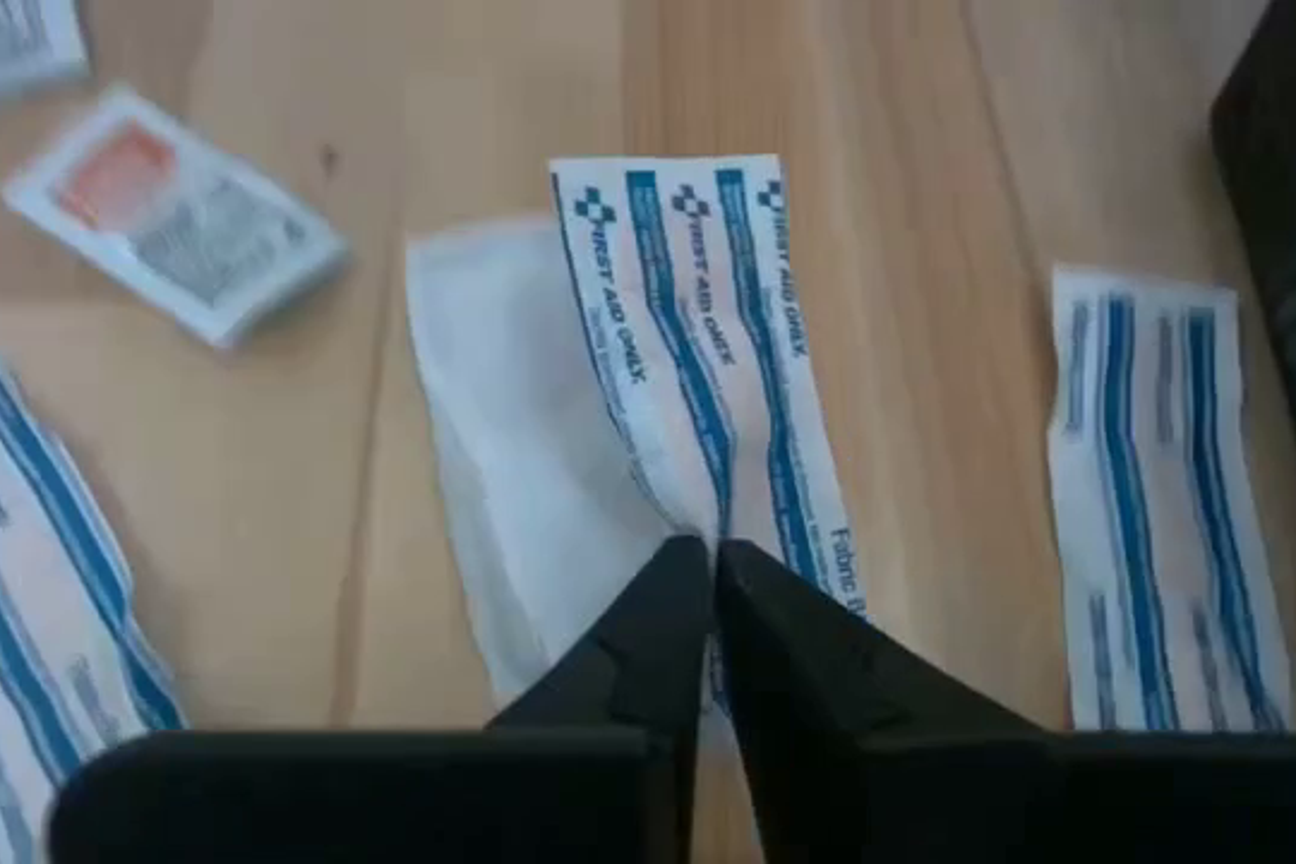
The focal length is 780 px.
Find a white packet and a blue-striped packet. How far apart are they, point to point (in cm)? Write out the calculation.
White packet: pixel (169, 212), depth ~ 14.3 cm
Blue-striped packet: pixel (1177, 649), depth ~ 12.0 cm
Difference across the image ~ 18.5 cm
Depth difference = 14.3 - 12.0 = 2.3 cm
Straight-line distance = sqrt(difference across the image**2 + depth difference**2) = sqrt(18.5**2 + 2.3**2) = 18.6 cm
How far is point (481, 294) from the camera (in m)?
0.138
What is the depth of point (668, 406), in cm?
12.7
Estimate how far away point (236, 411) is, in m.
0.131
